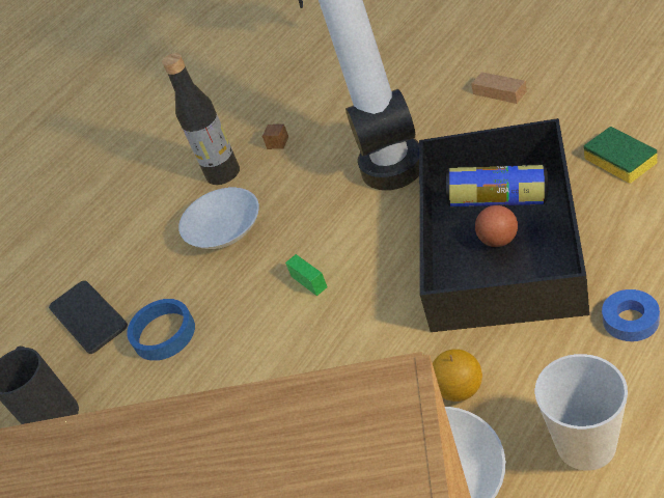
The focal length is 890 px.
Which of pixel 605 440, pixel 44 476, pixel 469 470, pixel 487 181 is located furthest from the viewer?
pixel 487 181

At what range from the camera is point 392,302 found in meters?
1.20

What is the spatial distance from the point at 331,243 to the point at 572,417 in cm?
45.8

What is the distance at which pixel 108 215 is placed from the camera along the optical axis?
1497 mm

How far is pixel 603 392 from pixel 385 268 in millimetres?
384

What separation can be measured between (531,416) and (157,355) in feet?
1.69

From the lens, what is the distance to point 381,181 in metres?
1.35

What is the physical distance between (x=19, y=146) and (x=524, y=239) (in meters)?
1.01

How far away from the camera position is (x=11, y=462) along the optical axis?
0.57 m

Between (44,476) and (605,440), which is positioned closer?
(44,476)

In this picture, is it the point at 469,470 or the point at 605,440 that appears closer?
the point at 605,440

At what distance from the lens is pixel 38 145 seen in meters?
1.70

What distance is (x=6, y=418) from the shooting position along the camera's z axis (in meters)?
1.24

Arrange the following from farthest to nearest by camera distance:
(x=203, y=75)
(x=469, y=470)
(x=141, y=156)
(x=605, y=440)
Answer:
1. (x=203, y=75)
2. (x=141, y=156)
3. (x=469, y=470)
4. (x=605, y=440)

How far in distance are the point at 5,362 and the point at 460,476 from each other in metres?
0.77

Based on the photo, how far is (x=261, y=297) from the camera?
4.178ft

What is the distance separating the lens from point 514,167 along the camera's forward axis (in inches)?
47.19

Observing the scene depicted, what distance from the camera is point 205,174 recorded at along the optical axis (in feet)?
4.83

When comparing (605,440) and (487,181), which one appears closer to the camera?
(605,440)

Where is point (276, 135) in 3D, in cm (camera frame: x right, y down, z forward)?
(-9.2, -18.9, 148.0)

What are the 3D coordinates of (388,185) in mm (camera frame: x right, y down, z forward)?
(86, -97, 1349)

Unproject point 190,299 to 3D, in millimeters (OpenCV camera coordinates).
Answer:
(-208, 74, 1308)

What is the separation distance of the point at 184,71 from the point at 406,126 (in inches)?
13.65
